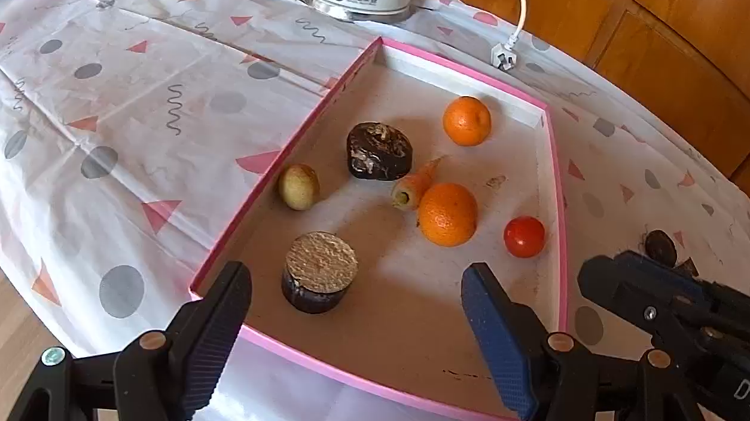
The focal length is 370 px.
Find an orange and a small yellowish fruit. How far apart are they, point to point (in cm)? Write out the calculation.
Orange: pixel (446, 209), depth ≈ 20.3 cm
Small yellowish fruit: pixel (296, 182), depth ≈ 20.7 cm
Difference in the image plane ≈ 8.6 cm
Depth difference = 20.7 - 20.3 = 0.4 cm
Distance = sqrt(difference in the image plane^2 + depth difference^2) = sqrt(8.6^2 + 0.4^2) = 8.6 cm
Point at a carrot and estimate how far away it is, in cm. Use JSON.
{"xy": [406, 193], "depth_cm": 22.7}
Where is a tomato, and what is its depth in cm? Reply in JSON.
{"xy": [526, 236], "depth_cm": 21.5}
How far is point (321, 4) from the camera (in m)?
0.435
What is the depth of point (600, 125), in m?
0.373
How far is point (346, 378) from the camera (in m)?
0.138
